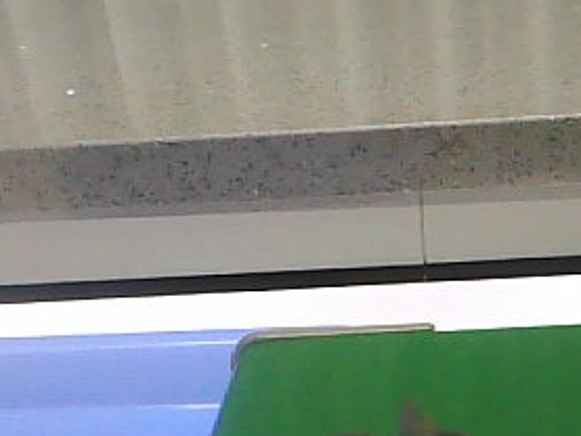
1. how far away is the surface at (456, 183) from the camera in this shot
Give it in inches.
22.4
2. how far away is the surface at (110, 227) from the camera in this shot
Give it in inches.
24.3
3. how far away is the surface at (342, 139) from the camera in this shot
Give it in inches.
22.3
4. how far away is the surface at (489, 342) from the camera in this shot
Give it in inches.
15.1
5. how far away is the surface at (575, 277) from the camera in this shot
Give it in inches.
22.6
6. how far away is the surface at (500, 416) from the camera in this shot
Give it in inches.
13.4
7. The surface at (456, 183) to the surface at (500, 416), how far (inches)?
9.7
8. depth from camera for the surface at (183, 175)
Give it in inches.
23.2
